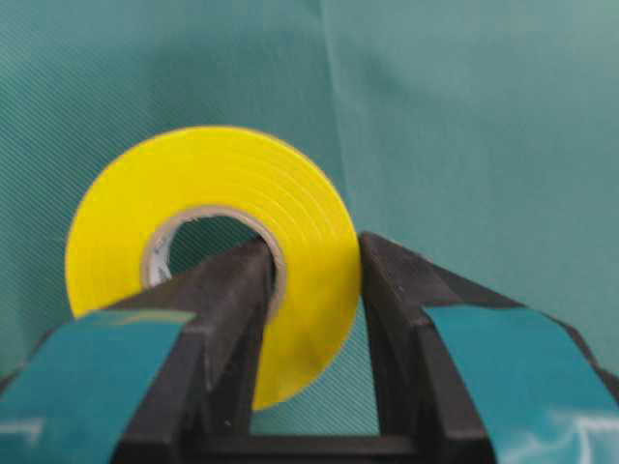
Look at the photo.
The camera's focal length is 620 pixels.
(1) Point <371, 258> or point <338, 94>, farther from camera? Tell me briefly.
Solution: I think point <338, 94>.
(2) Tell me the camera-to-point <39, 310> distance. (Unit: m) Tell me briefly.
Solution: I'd estimate 0.201 m.
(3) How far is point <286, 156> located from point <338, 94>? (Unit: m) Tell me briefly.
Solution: Somewhere around 0.065 m.
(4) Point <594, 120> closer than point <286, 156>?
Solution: No
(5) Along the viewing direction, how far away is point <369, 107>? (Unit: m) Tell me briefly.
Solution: 0.197 m from the camera.
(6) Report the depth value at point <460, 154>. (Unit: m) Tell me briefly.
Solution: Maybe 0.198 m.
